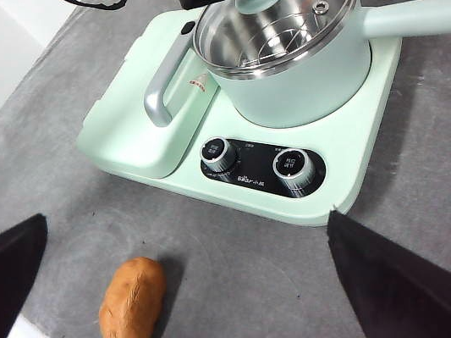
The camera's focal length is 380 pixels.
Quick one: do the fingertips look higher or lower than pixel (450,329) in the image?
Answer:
higher
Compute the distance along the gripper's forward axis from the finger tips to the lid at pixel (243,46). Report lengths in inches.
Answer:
about 11.4 inches
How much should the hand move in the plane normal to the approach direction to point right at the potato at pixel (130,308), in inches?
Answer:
left by 2.2 inches, down by 8.8 inches
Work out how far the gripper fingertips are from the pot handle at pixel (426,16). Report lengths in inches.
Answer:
about 11.3 inches
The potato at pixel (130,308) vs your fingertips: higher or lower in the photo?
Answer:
lower
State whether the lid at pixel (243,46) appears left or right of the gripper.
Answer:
right
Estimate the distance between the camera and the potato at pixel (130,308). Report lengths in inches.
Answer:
about 14.7 inches
